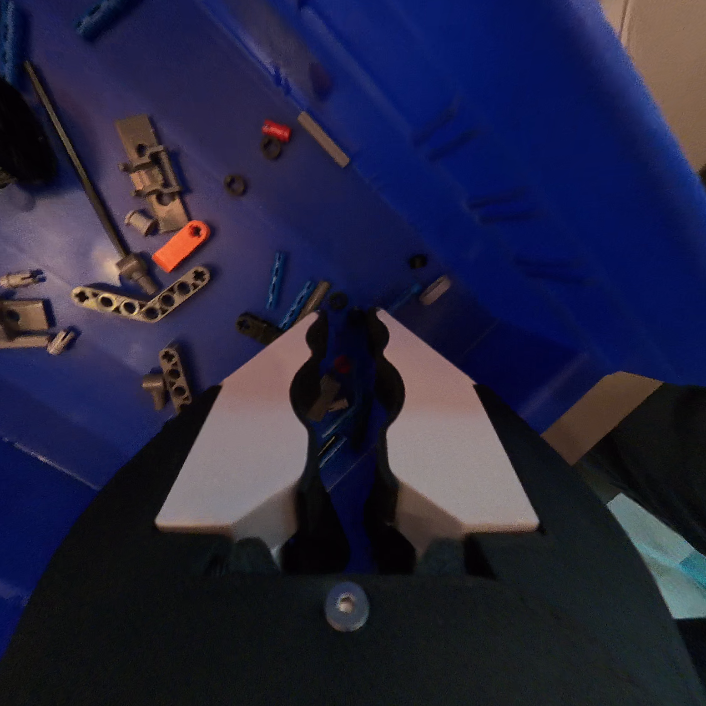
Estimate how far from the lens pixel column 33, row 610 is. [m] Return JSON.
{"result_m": 0.052}
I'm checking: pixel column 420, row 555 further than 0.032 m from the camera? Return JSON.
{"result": true}
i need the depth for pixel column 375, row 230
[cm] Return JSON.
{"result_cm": 15.2}
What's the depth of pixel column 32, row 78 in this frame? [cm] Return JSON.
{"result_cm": 11.7}
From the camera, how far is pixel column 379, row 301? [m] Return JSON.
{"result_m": 0.162}
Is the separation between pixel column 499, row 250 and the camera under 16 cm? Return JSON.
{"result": true}
